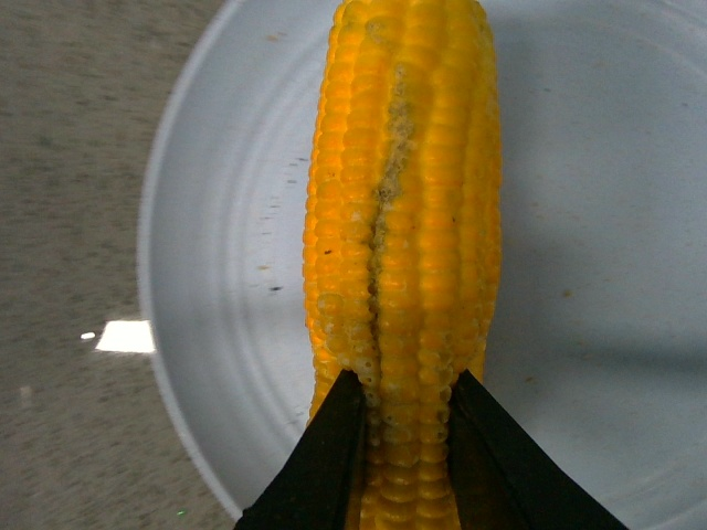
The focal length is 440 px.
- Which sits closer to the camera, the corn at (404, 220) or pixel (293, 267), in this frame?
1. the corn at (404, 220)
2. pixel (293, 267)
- 1
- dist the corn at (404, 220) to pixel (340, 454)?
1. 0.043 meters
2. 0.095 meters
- 1
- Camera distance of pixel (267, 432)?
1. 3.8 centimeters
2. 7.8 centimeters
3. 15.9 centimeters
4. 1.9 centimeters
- 3
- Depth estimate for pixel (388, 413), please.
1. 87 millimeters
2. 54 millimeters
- 1
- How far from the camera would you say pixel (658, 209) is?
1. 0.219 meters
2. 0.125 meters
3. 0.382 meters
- 2
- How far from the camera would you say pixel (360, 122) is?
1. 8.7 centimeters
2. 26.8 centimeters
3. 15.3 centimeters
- 1
